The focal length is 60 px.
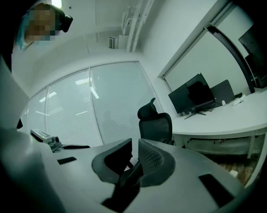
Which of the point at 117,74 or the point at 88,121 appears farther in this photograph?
the point at 117,74

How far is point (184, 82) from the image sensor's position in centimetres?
105.4

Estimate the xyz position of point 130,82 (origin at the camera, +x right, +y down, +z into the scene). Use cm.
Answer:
(-6.3, -51.0, 130.4)

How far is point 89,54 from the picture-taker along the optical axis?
1323mm

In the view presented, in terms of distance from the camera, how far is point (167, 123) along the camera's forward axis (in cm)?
42.1

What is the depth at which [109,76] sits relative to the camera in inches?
48.72

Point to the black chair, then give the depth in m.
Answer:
(157, 123), 0.516 m

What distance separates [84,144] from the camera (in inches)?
30.88

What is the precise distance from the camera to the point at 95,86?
111.5cm

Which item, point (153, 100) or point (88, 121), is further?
point (88, 121)

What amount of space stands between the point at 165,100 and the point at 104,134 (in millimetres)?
1354

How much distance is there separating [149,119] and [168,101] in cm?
101.4

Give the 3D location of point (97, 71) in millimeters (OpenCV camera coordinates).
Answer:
(-802, -783, 1220)

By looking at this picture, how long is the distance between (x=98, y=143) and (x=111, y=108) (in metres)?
0.61

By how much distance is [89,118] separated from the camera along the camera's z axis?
0.93 m

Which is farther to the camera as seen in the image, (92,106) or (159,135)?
(92,106)

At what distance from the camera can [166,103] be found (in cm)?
132.8

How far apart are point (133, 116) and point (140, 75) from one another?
1.00 meters
